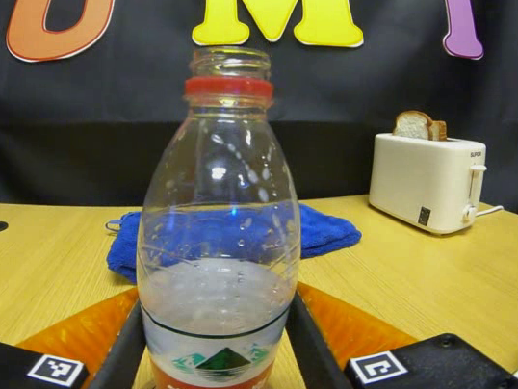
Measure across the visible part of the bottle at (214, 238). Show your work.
Physical span ~ 5.6 cm
Edge pixels: (138, 238), (299, 238)
Apparent span = 299 - 138 = 161 px
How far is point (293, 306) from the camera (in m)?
0.12
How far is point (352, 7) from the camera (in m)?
0.50
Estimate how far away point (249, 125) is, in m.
0.10
